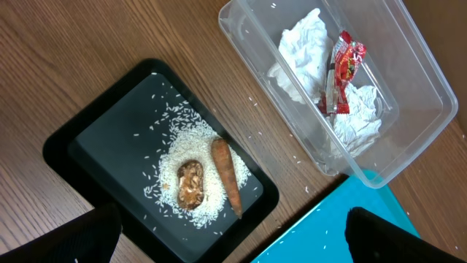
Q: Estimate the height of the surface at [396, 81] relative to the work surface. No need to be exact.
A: 0.04 m
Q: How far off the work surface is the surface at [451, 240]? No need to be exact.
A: 0.00 m
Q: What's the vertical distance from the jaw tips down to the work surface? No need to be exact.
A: 0.26 m
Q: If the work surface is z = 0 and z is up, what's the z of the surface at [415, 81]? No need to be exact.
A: 0.07 m
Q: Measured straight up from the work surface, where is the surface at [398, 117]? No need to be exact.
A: 0.02 m
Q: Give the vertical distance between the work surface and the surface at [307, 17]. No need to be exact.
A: 0.02 m
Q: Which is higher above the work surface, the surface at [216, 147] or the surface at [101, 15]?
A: The surface at [216, 147]
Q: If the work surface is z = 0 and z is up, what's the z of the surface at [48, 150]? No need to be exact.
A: 0.03 m
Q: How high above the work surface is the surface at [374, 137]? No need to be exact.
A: 0.03 m
